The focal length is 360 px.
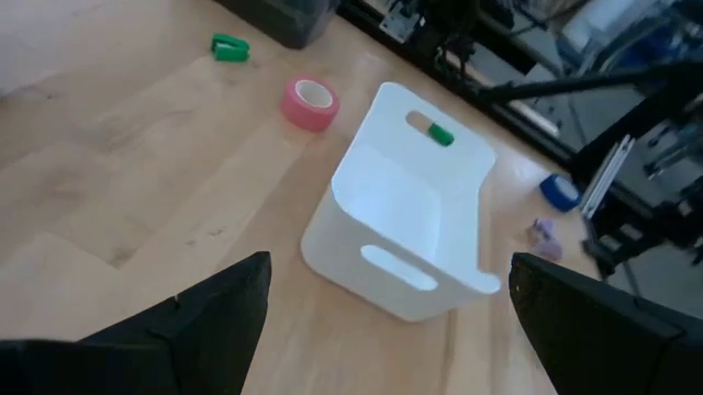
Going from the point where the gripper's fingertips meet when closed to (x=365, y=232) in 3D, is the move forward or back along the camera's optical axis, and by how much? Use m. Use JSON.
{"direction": "forward", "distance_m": 0.112}

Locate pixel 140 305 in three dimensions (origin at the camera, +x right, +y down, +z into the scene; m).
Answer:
(-0.126, 0.061, 0.207)

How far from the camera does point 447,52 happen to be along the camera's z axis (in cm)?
64.7

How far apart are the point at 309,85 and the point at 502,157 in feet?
1.113

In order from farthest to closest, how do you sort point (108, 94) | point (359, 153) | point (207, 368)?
point (359, 153) → point (108, 94) → point (207, 368)

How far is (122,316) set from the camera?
20.0 cm

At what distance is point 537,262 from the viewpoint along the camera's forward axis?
94 millimetres

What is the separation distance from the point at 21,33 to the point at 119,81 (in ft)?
0.248

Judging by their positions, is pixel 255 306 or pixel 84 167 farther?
pixel 84 167

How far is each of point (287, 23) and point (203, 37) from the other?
10.3 centimetres

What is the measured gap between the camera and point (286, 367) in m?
0.225

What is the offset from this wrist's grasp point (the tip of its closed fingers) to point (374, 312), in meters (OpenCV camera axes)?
(0.005, 0.068, 0.170)

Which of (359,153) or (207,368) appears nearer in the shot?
(207,368)

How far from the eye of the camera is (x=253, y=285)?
9.1 centimetres

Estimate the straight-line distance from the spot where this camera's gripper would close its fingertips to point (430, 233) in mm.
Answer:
265

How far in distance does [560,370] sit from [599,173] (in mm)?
646

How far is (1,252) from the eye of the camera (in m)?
0.192

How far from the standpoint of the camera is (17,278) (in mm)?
189

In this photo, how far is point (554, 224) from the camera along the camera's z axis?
0.509 m

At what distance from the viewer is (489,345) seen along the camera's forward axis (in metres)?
0.315

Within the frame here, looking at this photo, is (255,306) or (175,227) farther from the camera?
(175,227)

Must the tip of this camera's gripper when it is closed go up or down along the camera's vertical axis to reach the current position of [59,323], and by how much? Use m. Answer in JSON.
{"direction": "down", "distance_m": 0.045}

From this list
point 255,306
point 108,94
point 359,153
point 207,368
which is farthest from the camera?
point 359,153

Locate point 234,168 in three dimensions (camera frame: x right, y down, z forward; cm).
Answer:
(-10.2, -2.8, 30.1)

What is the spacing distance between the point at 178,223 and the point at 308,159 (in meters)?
0.140

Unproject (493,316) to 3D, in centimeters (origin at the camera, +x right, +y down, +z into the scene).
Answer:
(13.4, 11.1, 34.0)

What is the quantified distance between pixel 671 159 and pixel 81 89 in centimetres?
472.3
